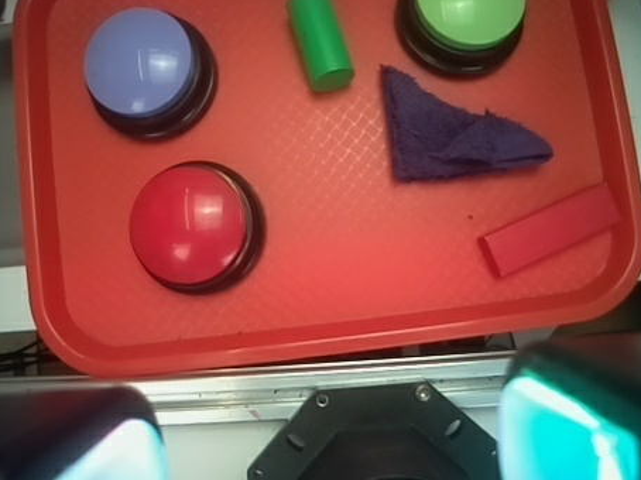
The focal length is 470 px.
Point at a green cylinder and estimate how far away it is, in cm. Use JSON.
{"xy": [321, 37], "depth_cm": 30.2}
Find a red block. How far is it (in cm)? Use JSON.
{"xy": [548, 229], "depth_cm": 30.2}
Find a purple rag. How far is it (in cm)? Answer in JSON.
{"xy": [444, 130], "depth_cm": 30.8}
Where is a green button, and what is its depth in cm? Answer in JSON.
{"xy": [468, 2], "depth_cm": 29.7}
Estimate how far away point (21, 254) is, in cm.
32.8
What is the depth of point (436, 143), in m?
0.31
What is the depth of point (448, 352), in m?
0.32
